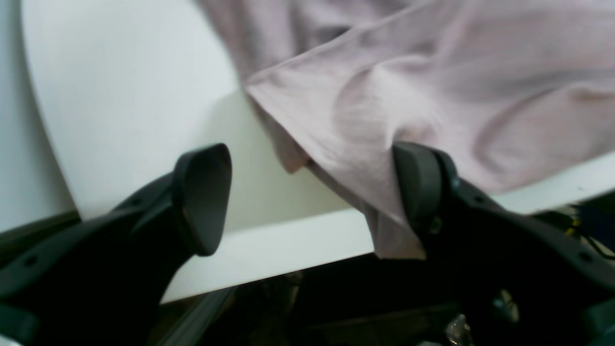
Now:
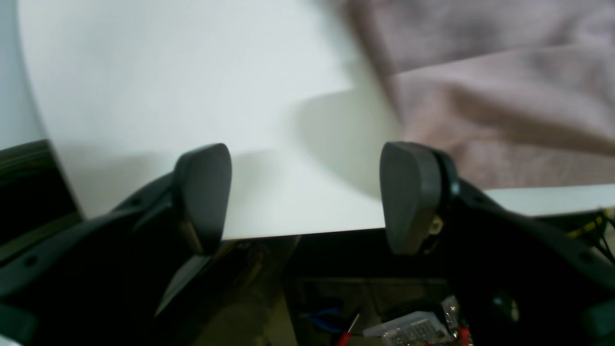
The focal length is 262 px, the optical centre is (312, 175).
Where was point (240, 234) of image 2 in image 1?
[264, 274]
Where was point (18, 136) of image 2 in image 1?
[36, 209]
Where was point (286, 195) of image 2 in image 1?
[304, 232]
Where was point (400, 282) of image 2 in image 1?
[403, 315]
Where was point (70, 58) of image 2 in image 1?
[108, 137]
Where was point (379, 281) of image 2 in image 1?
[383, 318]
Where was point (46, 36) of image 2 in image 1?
[87, 120]
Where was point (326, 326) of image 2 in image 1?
out of view
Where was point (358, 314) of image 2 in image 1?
out of view
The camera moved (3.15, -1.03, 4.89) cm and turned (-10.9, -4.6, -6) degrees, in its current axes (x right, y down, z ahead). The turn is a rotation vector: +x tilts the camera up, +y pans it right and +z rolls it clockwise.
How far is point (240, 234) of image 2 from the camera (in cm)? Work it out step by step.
Match in image 1: (264, 274)
Lens distortion: small
With the camera's turn undone = (264, 274) rotated by (10.9, 4.6, 6) degrees = (280, 215)
Disparity in x = 280 − 240 = 40 px
Pixels from centre = 280 − 312 = -32 px
Depth = (focal length × move right − pixels from centre × move ahead) ÷ disparity = (262 × 3.15 − (-32) × 4.89) ÷ 40 = (825.3 − (-156.48)) ÷ 40 = 981.78 ÷ 40 = 24.5 cm
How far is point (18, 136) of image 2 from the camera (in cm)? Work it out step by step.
Match in image 1: (36, 209)
Lens distortion: too large to triangulate
Depth by eye ≈ 32.5 cm
